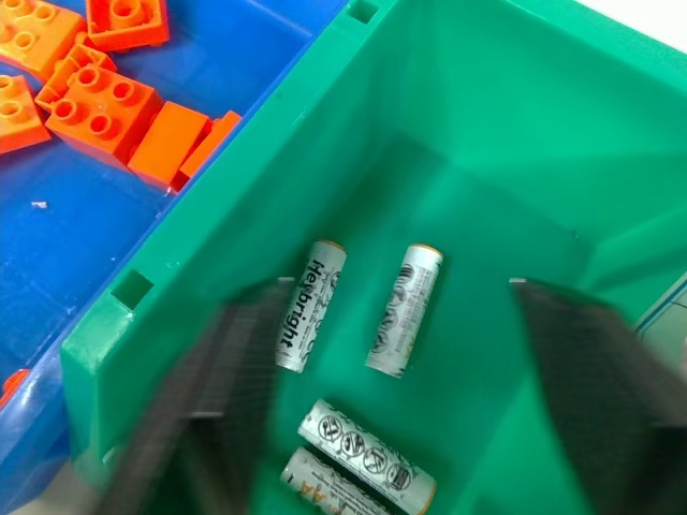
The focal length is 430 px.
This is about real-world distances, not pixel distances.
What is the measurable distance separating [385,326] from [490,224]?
6.0 centimetres

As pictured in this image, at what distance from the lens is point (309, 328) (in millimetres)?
157

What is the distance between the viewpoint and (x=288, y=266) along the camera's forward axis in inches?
6.46

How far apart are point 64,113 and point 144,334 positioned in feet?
0.43

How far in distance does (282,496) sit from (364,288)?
0.260ft

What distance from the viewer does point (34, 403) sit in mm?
93

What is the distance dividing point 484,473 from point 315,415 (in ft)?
0.21

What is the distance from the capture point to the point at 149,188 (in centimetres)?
17.1

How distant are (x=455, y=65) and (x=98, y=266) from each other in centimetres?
14.7

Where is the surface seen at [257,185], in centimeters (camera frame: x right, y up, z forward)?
(-1.9, 1.7, 9.8)

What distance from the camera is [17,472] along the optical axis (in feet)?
0.31

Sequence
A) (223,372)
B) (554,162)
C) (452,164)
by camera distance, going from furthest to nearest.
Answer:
(452,164) → (554,162) → (223,372)

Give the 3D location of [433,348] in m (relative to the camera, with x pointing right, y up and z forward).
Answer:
(0.036, -0.035, 0.161)

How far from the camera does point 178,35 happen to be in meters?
0.19

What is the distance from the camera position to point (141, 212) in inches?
6.53

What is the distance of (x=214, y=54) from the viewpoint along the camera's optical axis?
0.18 m

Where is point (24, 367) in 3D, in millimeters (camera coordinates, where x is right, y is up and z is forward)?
(-116, -41, 154)

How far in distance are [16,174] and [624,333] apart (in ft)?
0.69

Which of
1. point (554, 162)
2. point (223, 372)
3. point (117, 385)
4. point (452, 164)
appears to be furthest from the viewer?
point (452, 164)

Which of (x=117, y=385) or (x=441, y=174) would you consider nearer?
(x=117, y=385)

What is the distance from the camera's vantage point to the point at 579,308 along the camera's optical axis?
0.08m

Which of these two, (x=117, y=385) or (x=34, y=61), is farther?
(x=34, y=61)
